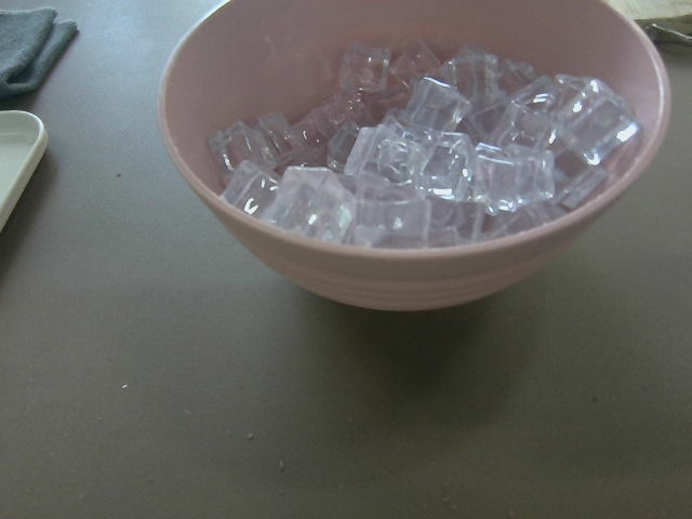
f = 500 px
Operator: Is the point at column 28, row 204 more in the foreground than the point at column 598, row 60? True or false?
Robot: false
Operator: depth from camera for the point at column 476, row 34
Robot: around 0.264 m
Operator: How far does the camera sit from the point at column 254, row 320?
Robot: around 0.248 m
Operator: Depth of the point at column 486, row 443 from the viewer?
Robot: around 0.207 m
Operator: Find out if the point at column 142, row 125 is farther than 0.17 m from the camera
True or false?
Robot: true
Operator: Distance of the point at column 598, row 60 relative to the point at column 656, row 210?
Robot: around 0.098 m
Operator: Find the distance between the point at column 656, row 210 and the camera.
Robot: around 0.273 m
